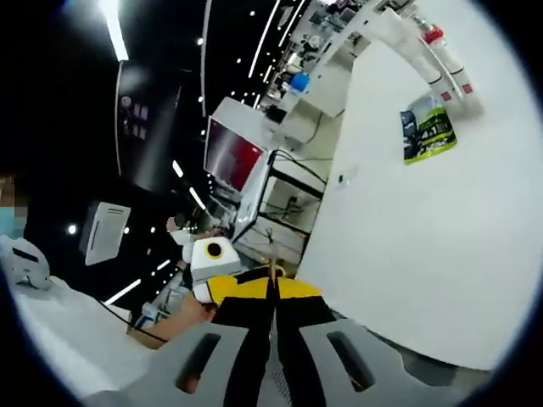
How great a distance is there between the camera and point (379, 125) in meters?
0.38

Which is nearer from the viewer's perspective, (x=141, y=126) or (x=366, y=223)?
(x=366, y=223)

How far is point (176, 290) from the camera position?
15.080 feet

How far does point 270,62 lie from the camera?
171.12 inches

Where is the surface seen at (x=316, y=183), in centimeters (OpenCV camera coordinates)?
(52.3, -20.6, 211.1)

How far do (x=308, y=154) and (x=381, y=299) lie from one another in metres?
3.46

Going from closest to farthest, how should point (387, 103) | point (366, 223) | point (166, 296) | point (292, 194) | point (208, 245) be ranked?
point (208, 245), point (366, 223), point (387, 103), point (292, 194), point (166, 296)

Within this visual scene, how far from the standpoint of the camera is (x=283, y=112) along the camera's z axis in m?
3.34

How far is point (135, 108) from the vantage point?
45.7 cm

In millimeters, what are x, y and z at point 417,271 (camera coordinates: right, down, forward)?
(185, 91, 161)

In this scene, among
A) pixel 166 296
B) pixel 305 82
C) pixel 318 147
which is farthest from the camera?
pixel 166 296

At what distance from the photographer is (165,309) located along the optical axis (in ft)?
13.19

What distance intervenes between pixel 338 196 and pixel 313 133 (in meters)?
3.51

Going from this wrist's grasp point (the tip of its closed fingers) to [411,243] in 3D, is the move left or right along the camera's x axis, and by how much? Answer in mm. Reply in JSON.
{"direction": "right", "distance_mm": 181}

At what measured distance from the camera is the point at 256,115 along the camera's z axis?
4.33 m

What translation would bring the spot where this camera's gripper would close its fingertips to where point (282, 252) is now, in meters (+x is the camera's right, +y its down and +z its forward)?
(0.091, 0.491, 1.722)

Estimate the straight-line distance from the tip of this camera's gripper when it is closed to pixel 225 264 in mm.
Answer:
144

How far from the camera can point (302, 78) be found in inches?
97.09

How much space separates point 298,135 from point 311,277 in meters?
3.67

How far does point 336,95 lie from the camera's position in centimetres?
237.8

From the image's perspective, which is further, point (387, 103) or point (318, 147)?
point (318, 147)

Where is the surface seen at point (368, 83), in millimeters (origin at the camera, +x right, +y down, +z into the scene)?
(371, -457, 516)

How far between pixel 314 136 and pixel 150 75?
11.748 feet

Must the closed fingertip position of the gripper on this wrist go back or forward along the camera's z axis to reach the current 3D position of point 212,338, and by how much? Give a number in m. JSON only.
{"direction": "back", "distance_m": 0.075}

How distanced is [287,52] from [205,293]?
602.8 cm

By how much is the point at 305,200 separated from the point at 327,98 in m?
1.75

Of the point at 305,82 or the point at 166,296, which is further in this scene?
the point at 166,296
